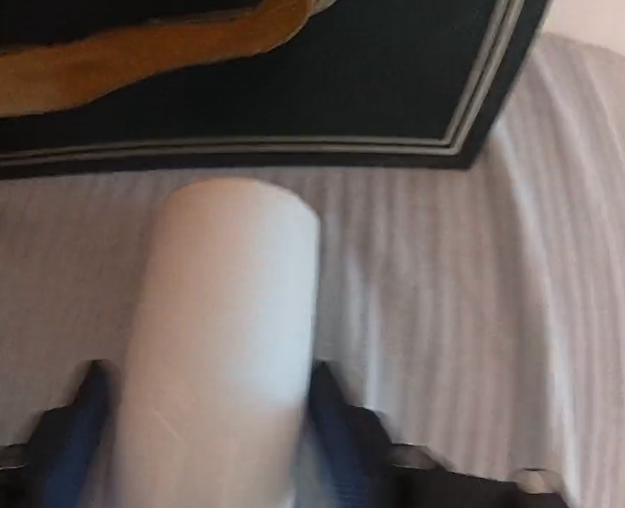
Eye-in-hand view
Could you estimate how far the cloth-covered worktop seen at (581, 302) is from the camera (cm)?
Approx. 14.2 cm.
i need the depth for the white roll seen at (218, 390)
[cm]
Approx. 8.8 cm.
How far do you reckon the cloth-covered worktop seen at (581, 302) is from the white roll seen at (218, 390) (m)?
Approx. 0.131 m.
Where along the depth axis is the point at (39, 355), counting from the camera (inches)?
Approx. 4.6 in.
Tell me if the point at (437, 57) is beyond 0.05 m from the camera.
Yes.
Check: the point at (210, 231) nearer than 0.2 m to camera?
Yes.
